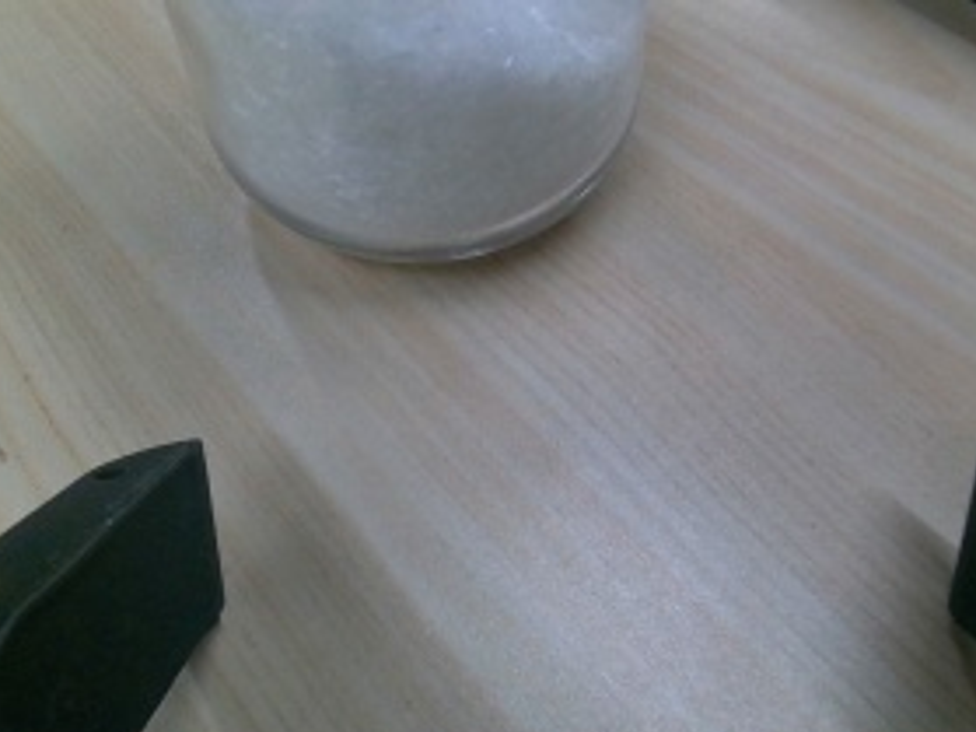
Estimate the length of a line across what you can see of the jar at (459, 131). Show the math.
Real size ≈ 8.1 cm
Edge pixels: (211, 131), (627, 131)
Size in the image = 627 - 211 = 416 px
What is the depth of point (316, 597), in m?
0.13
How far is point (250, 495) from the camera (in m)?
0.14
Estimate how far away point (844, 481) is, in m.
0.14
